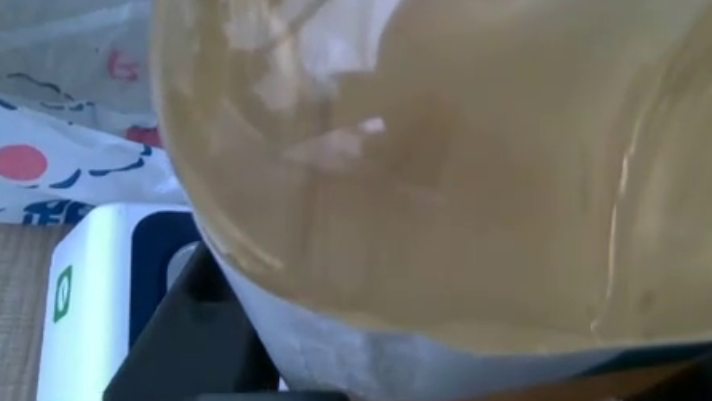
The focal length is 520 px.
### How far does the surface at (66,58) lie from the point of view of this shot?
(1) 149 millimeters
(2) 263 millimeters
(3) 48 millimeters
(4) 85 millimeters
2

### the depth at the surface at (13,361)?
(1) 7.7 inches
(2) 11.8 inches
1

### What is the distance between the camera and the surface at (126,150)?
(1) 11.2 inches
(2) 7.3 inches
2

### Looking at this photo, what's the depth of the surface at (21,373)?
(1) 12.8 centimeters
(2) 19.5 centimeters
2

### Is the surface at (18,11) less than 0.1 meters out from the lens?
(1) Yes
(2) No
2

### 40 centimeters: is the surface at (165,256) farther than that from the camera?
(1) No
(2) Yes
1

